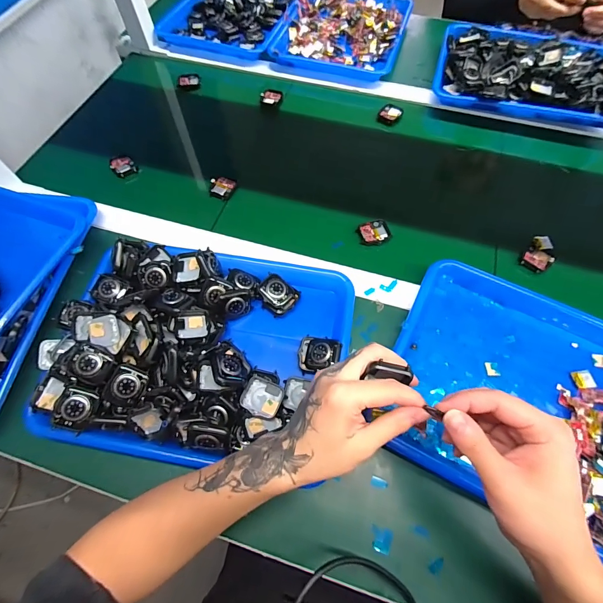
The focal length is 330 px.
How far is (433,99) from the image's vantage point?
0.612 meters

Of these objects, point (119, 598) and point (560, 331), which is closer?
point (119, 598)

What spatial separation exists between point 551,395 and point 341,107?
1.864 feet

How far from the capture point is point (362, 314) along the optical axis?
435mm

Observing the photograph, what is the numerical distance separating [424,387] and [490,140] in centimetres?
51.4

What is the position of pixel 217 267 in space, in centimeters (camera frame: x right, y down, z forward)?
(-10.8, -4.3, 42.8)

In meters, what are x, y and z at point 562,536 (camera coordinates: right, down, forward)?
(0.166, 0.150, 0.213)

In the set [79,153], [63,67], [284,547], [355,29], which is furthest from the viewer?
[63,67]

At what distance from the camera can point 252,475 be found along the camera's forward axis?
0.271 metres

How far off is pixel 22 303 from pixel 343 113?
0.579 meters

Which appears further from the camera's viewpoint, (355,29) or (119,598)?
(355,29)

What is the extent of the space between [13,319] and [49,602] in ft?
0.911

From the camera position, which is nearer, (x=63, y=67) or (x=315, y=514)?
(x=315, y=514)

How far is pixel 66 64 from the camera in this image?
1.197 metres

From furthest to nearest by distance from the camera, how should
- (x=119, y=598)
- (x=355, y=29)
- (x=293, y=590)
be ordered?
(x=355, y=29), (x=293, y=590), (x=119, y=598)

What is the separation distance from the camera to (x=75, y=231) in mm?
432

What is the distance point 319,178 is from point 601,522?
0.643m

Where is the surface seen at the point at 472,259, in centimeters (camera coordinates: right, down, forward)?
(31.9, -7.8, 62.3)

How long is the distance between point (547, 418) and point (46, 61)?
163.7cm

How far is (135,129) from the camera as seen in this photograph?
2.162 feet

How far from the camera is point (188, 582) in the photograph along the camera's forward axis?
0.897 m

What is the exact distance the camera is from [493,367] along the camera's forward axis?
396mm

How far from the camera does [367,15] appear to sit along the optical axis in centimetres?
69.1
